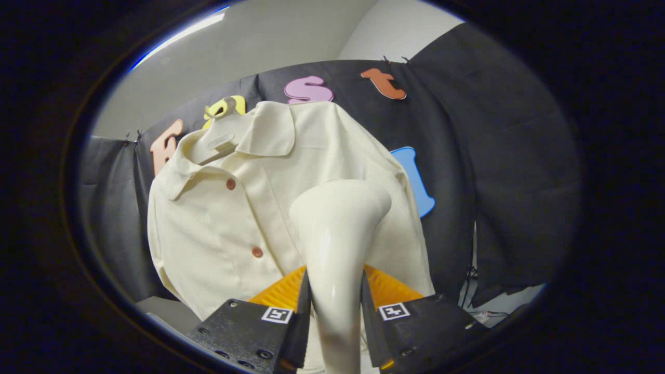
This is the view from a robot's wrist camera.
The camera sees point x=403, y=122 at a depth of 0.63 m.
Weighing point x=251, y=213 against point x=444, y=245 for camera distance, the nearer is point x=251, y=213.
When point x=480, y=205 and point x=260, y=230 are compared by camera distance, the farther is point x=480, y=205.
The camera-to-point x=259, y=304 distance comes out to 0.07 m.
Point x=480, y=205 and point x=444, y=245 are 0.30 m apart.
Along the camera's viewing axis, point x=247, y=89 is 0.53 m out.
